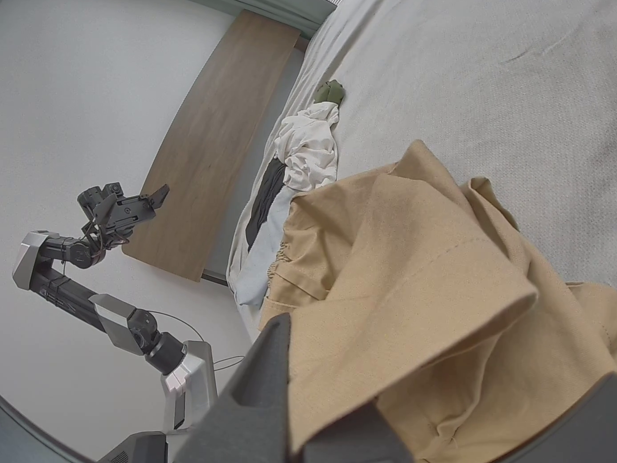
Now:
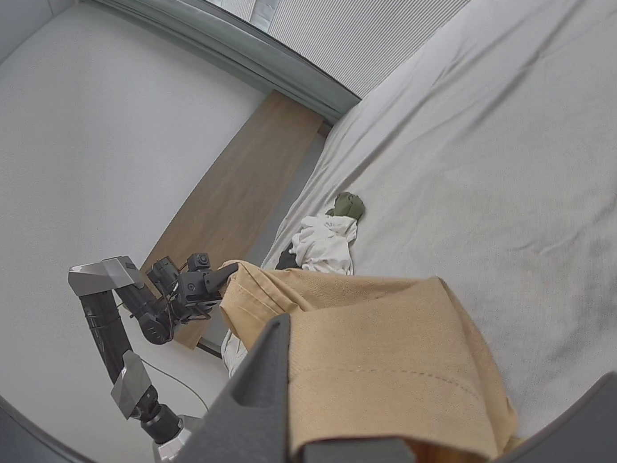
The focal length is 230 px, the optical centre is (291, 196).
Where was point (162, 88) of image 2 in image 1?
[125, 30]
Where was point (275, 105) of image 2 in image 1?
[247, 25]
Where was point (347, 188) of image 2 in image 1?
[327, 81]
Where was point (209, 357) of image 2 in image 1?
[216, 286]
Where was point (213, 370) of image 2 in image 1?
[222, 300]
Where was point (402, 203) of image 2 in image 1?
[381, 68]
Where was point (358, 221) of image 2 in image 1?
[339, 104]
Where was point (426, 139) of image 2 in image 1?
[402, 6]
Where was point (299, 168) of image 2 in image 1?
[281, 86]
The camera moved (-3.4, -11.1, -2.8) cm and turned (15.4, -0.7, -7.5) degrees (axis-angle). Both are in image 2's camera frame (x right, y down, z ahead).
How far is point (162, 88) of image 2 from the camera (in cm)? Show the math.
In image 1: (125, 30)
Lens distortion: too large to triangulate
Depth by eye ≈ 125.7 cm
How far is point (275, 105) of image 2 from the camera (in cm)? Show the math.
In image 1: (247, 25)
Lens distortion: too large to triangulate
Depth by eye ≈ 142.0 cm
